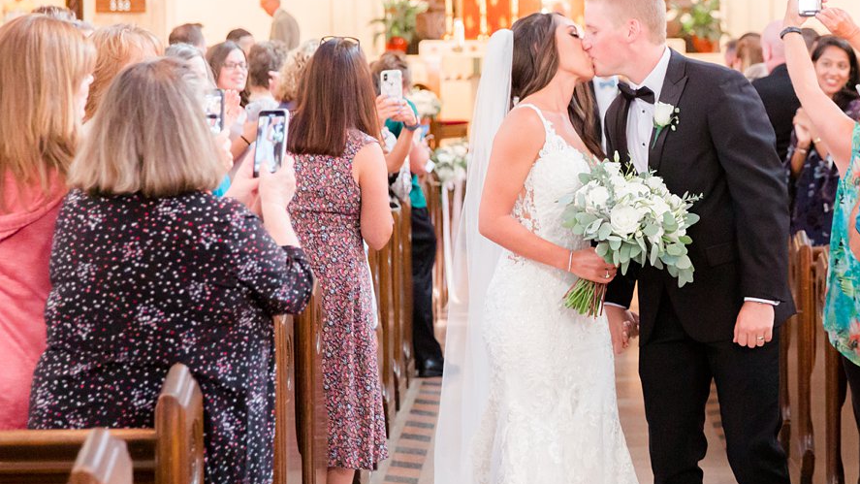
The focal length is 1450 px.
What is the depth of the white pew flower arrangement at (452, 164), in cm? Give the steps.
Edge pixels: (450, 139), (450, 183)
True size ≈ 28.1 cm
Apparent size = 183 − 139 = 44 px
Depth = focal length × true size / apparent size = 1450 × 28.1 / 44 = 926.0 cm
